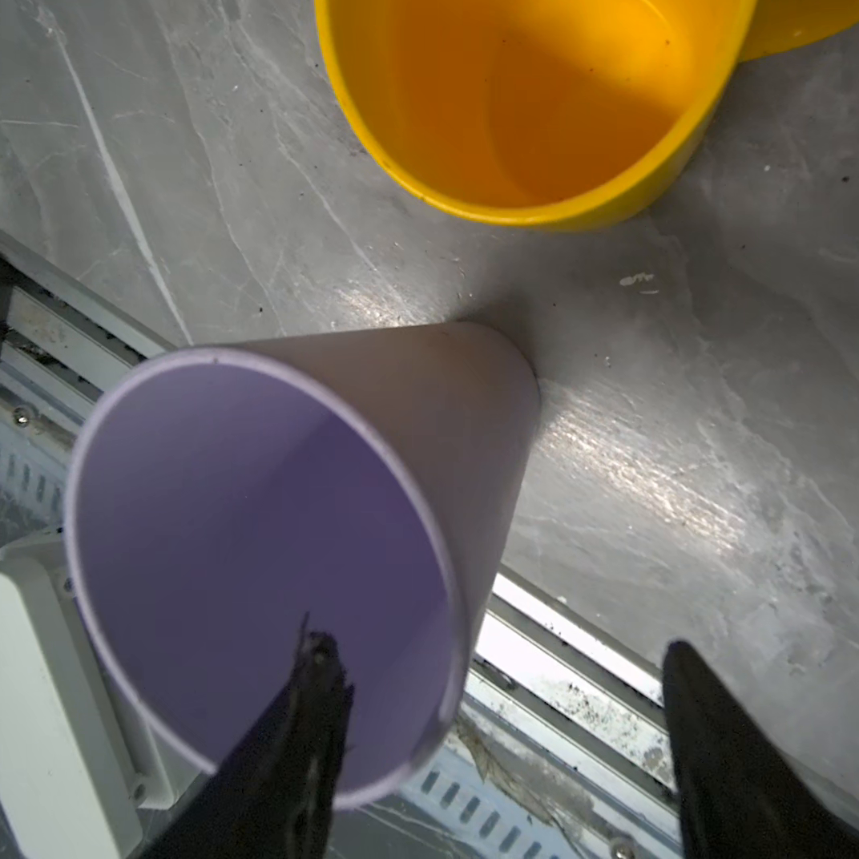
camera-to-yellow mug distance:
7 inches
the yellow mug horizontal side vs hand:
Right
